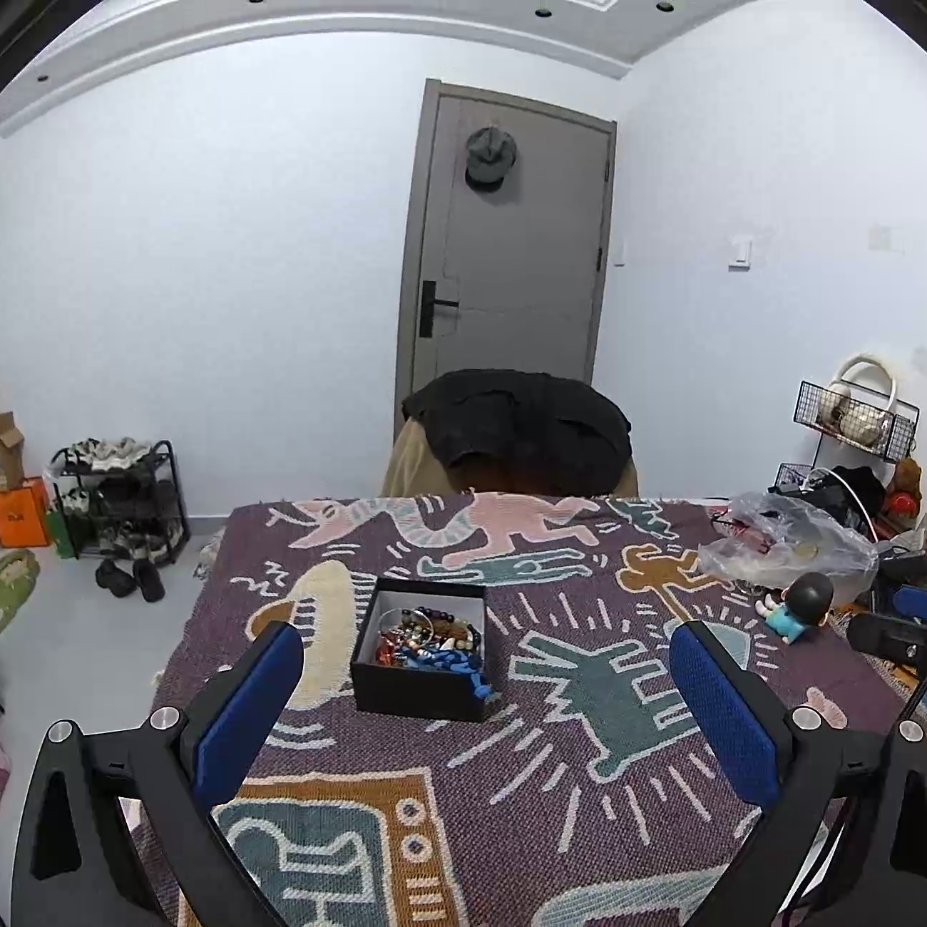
1. What's the real length of the dark jacket, longest dimension? Answer in a sentence.
Lengthwise, the dark jacket comes in at around 19.6 in.
2. Camera-wise, the box seen at column 386, row 690 or the dark jacket, which is closer? Answer in a sentence.
Of the box seen at column 386, row 690 and the dark jacket, the one in front from the camera's view is the box.
3. How much distance separates the camera from the patterned blanket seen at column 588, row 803? Answer in a sentence.
The scene depth at the patterned blanket is 10.3 in.
